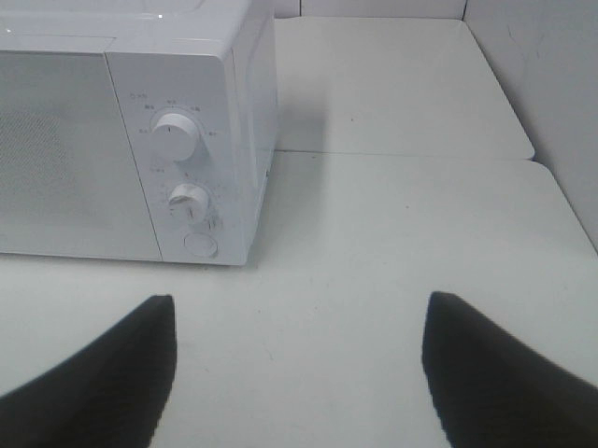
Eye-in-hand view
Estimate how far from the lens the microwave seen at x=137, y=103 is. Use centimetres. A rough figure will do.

39

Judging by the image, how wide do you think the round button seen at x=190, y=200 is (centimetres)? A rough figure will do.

4

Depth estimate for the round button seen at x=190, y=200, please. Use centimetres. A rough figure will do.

43

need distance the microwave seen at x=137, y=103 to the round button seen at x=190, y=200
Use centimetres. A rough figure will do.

10

